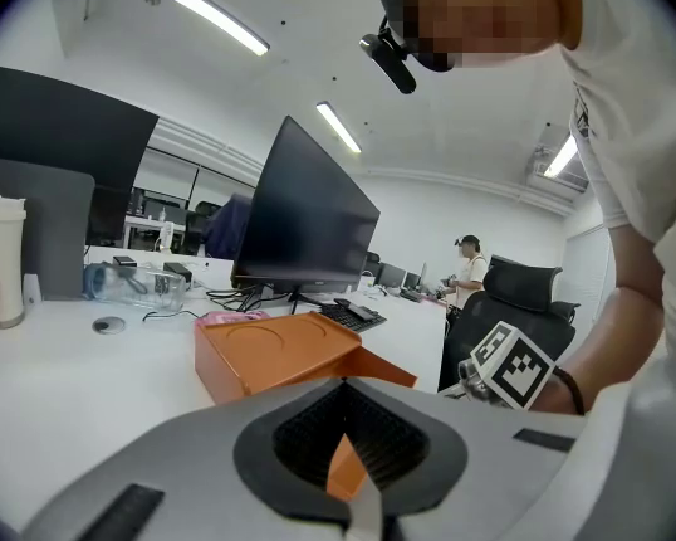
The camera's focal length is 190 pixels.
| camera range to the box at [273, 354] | 235mm |
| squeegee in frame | NO |
